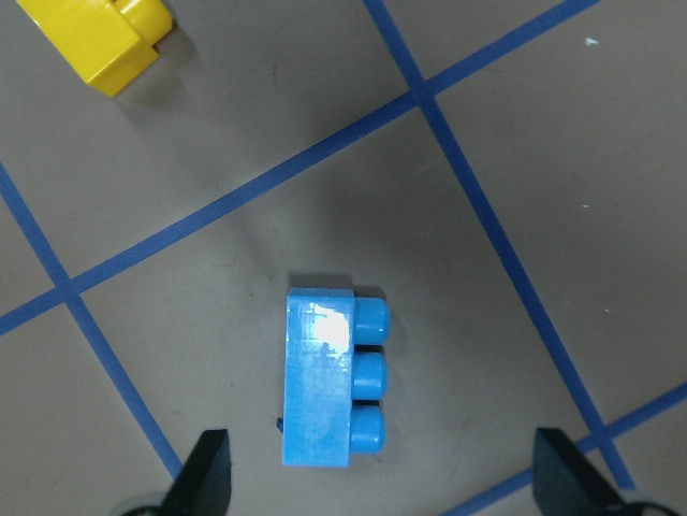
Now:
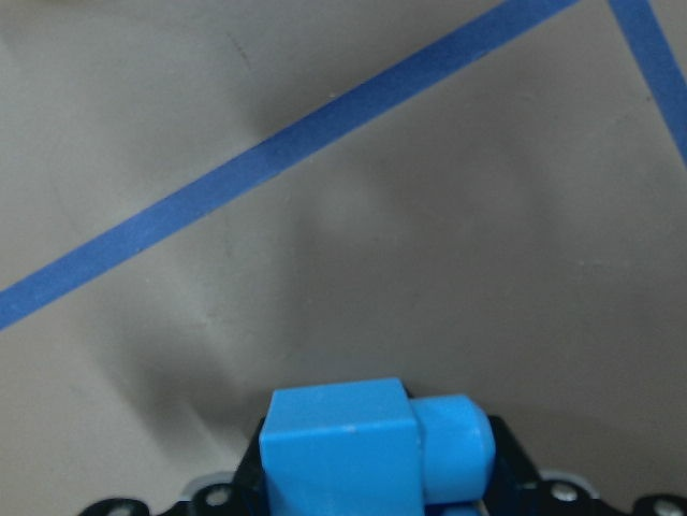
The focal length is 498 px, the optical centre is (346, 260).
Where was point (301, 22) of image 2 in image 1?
[278, 118]
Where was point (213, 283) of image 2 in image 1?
[235, 244]
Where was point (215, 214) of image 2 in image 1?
[236, 210]
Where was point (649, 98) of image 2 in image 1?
[446, 155]
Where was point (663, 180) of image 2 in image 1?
[454, 195]
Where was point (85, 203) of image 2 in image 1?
[172, 205]
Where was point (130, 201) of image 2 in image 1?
[194, 204]
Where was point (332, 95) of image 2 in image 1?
[293, 153]
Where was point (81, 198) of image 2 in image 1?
[170, 202]
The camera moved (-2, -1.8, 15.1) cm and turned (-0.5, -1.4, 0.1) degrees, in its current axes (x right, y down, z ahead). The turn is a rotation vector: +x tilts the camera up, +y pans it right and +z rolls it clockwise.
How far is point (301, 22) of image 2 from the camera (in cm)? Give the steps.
Same point in image 1: (278, 118)
Lens distortion: small
Corrected for the turn = (278, 118) rotated by (0.5, 1.4, -0.1) degrees = (290, 114)
Parallax in y = 114 - 22 = 92 px
Pixels from centre = 114 - 260 = -146 px
Depth = (focal length * move down - pixels from centre * move ahead) / parallax = (498 * (-1.8) - (-146) * 15.1) / 92 = (-896.4 - (-2204.6)) / 92 = 1308.2 / 92 = 14.2 cm
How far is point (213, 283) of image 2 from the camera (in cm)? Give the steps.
Same point in image 1: (235, 244)
Lens distortion: small
Corrected for the turn = (235, 244) rotated by (0.5, 1.4, -0.1) degrees = (248, 240)
Parallax in y = 240 - 283 = -43 px
Pixels from centre = 240 - 260 = -20 px
Depth = (focal length * move down - pixels from centre * move ahead) / parallax = (498 * (-1.8) - (-20) * 15.1) / (-43) = (-896.4 - (-302)) / (-43) = -594.4 / (-43) = 13.8 cm
